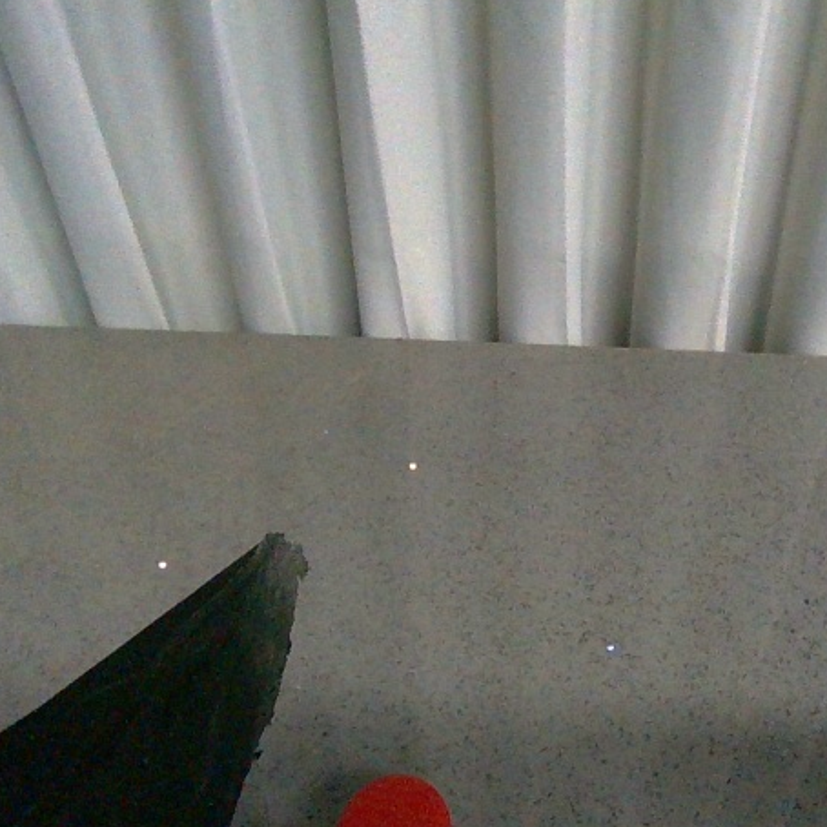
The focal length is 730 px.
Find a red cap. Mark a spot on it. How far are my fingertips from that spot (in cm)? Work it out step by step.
Where the fingertips would meet: pixel (582, 562), depth: about 10.2 cm
Red cap: pixel (396, 811), depth: about 24.1 cm
Forward = object depth - fingertip depth = 24.1 - 10.2 = 13.9 cm
Right of the fingertips: about -5.0 cm
Down from the fingertips: about 11.3 cm
Total distance = sqrt(forward^2 + right^2 + down^2) = sqrt(13.9^2 + (-5.0)^2 + 11.3^2) = 18.6 cm
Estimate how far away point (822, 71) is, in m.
0.564
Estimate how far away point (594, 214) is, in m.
0.649
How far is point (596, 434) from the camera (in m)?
0.570
